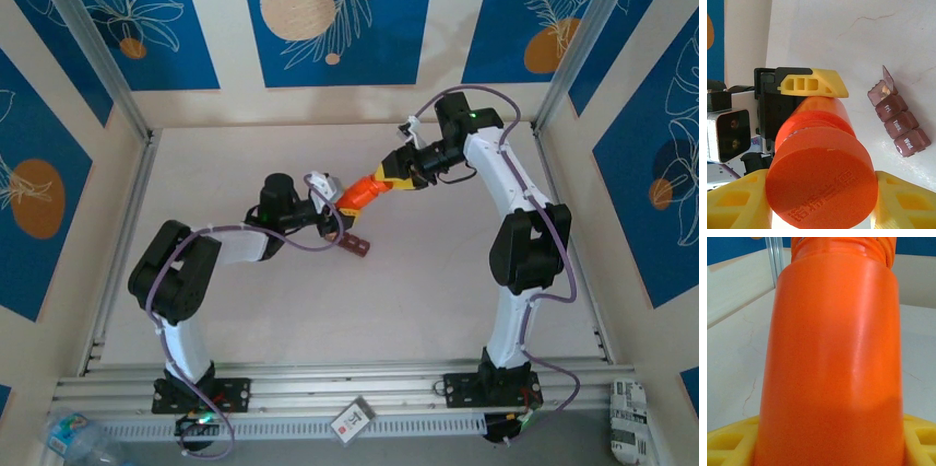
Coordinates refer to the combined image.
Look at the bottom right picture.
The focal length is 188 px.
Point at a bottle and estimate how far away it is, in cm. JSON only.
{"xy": [832, 356], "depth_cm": 5.4}
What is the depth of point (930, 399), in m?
0.282
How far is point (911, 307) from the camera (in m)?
0.539
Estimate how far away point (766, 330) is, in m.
0.446
